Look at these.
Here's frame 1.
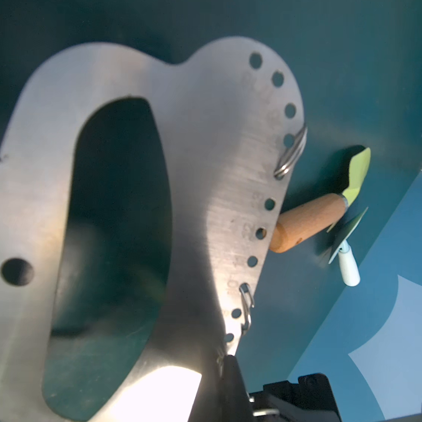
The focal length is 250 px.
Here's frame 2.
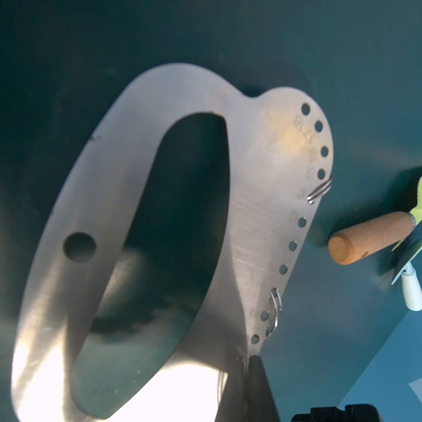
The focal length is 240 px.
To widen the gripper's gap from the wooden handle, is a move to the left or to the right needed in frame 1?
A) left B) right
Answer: A)
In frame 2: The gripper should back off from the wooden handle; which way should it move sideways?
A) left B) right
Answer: A)
